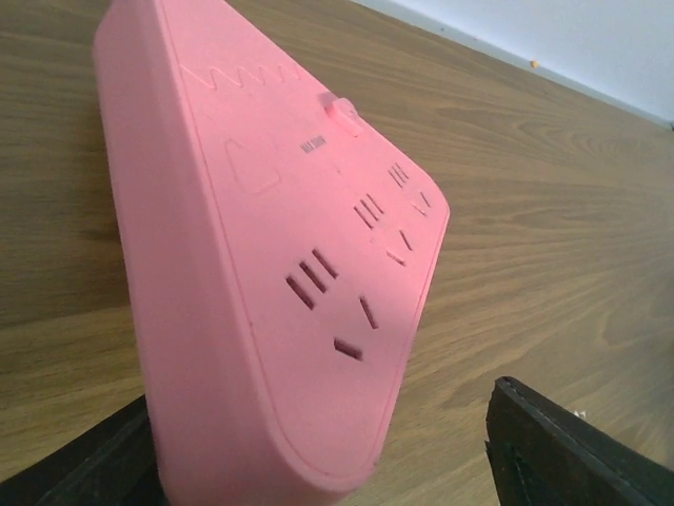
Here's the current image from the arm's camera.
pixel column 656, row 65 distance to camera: 17.3 in
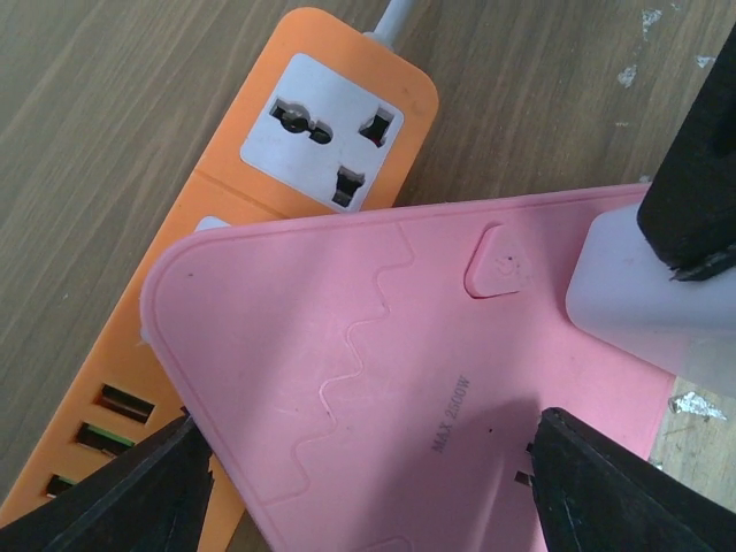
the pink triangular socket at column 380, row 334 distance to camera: 3.5 in
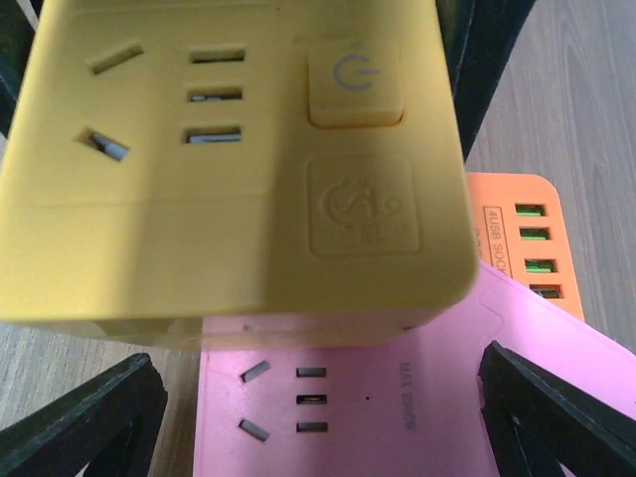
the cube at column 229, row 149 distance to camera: 1.8 in
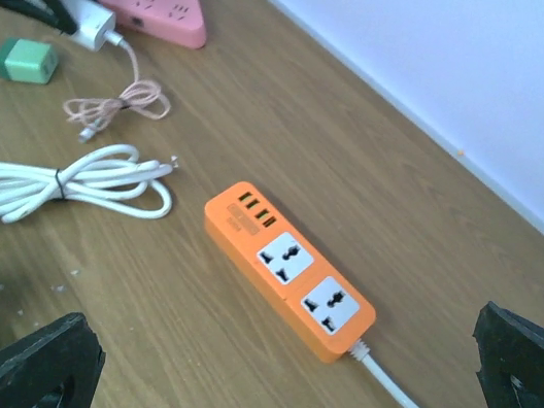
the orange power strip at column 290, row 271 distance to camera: 12.2 in
